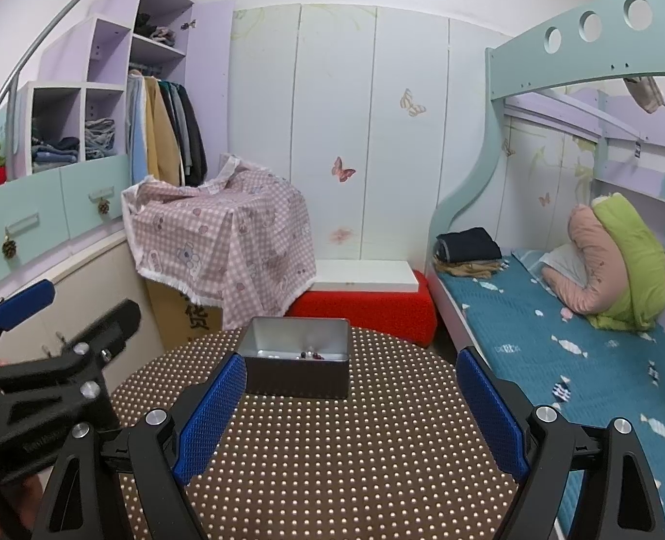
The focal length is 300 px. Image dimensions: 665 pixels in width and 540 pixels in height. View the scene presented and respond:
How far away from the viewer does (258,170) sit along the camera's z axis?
1.416 m

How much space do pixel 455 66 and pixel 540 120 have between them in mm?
585

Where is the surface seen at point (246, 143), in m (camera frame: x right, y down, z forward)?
(-0.469, -0.682, 1.480)

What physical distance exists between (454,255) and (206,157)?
1377mm

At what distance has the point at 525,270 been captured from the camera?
57.40 inches

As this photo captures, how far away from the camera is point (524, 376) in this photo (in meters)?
0.737

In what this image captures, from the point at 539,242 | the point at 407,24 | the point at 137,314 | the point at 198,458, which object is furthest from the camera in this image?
the point at 539,242

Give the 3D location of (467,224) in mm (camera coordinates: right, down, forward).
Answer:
(768, -263, 1578)

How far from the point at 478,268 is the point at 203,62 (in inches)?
70.98

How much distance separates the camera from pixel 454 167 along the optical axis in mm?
1471

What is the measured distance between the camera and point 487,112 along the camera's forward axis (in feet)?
4.302

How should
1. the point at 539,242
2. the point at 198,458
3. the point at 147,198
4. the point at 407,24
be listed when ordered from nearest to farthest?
the point at 198,458 < the point at 147,198 < the point at 407,24 < the point at 539,242

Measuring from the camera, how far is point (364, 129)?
1.431m

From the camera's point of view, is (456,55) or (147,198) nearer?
(147,198)

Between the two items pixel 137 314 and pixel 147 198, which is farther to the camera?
pixel 147 198

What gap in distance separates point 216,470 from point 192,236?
2.528 ft

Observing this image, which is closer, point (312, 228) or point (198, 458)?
point (198, 458)

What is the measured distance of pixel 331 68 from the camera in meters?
1.307

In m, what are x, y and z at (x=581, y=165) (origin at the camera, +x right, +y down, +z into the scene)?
(1.577, -0.688, 1.337)

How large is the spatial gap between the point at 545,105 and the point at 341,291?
158.9 centimetres

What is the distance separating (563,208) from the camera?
146.8 centimetres

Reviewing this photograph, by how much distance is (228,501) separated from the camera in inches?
8.81

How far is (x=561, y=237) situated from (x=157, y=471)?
2.163 meters
